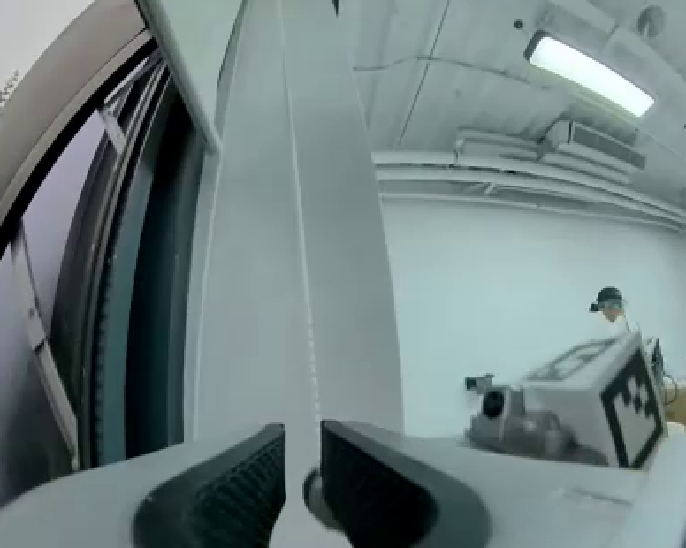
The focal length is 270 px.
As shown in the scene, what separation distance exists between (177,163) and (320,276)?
0.223m

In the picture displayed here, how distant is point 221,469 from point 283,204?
11.55 inches

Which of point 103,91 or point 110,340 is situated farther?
point 103,91

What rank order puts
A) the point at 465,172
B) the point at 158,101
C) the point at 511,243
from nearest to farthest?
the point at 158,101 < the point at 465,172 < the point at 511,243

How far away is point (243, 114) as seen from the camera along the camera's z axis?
35.6cm

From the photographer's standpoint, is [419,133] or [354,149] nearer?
[354,149]

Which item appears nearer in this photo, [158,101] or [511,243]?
[158,101]

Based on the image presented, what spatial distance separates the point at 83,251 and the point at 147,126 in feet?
0.540

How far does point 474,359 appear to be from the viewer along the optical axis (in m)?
1.853

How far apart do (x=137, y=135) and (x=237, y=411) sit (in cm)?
32.7

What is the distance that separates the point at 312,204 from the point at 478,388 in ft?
6.284

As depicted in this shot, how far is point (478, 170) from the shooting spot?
1921mm

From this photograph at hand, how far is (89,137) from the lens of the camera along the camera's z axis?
11.23 inches

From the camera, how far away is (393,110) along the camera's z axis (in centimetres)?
176.2

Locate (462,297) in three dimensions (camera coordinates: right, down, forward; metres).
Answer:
(0.907, 0.170, 1.992)

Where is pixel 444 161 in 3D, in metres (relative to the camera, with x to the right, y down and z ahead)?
(0.703, -0.762, 1.762)

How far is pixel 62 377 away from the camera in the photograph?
16.5 cm

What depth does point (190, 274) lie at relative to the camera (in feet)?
0.873

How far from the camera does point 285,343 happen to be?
259mm

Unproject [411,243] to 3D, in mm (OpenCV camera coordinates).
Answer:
(525, -239, 2074)

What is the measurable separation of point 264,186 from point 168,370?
24.0cm

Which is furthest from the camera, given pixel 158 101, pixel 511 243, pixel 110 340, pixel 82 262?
pixel 511 243

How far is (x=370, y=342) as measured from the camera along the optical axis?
0.269 meters
